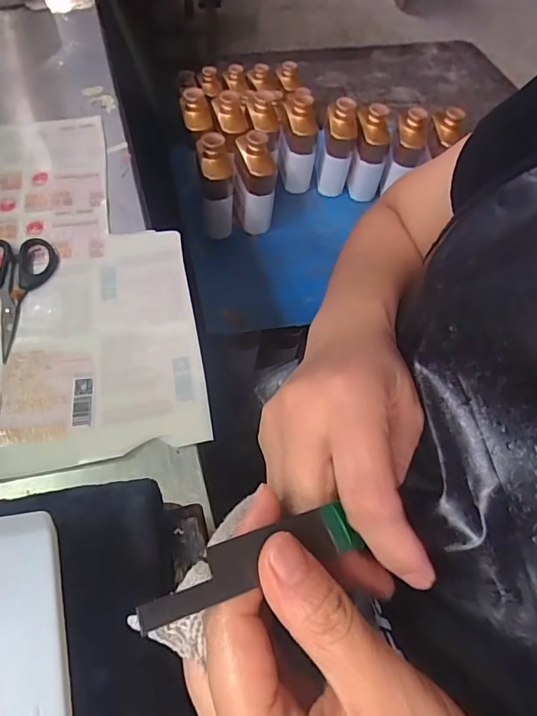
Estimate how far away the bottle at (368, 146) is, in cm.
95.2
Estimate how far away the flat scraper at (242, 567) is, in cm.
15.2
